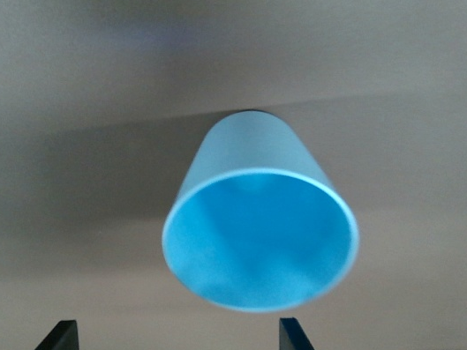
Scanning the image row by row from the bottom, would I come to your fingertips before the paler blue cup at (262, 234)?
Yes.
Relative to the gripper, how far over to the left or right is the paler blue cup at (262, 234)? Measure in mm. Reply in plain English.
To line the gripper up with the paler blue cup at (262, 234), it needs to move 43 mm right.
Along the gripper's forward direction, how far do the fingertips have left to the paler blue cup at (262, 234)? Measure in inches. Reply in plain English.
Counting only the direction the gripper points, the paler blue cup at (262, 234) is ahead of the jaw tips by 1 in.
